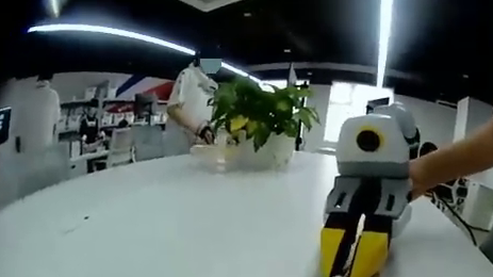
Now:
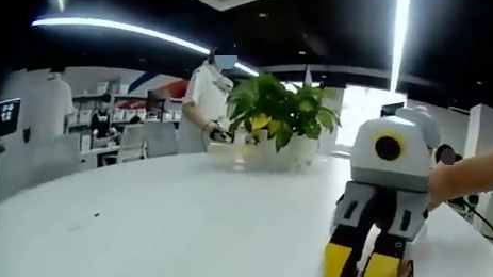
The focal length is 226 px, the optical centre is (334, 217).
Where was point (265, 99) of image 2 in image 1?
[243, 100]
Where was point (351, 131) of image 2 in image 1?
[336, 127]
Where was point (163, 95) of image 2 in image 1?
[150, 97]
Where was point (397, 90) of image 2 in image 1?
[384, 85]
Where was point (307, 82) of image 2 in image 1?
[291, 80]
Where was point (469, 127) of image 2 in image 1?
[456, 120]
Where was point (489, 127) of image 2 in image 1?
[476, 119]
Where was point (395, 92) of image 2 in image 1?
[382, 87]
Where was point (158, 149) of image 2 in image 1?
[146, 152]
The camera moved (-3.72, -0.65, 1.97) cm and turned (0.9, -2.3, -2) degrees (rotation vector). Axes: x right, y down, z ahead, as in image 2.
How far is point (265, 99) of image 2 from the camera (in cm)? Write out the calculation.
Same point in image 1: (243, 100)
Lens distortion: too large to triangulate
Depth by eye ≈ 56.8 cm
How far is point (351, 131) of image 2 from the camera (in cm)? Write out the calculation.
Same point in image 1: (336, 127)
Lens distortion: too large to triangulate
Depth by eye ≈ 521.1 cm
